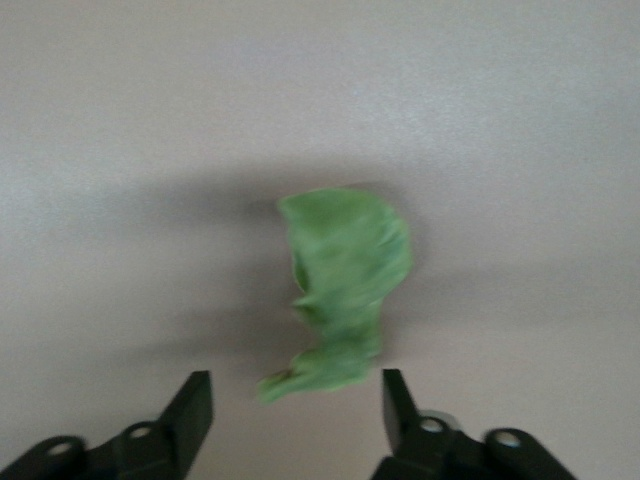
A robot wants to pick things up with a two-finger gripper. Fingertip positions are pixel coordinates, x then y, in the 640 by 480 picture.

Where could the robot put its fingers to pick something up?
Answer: [[278, 301], [399, 320]]

